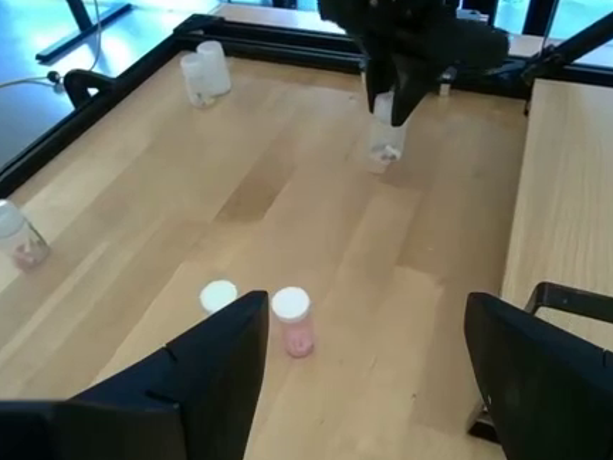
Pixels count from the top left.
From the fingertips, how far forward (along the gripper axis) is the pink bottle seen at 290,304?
about 7.5 in

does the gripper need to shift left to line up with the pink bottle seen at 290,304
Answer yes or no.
yes

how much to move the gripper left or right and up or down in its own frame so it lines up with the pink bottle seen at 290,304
left 1.4 in, then down 3.8 in

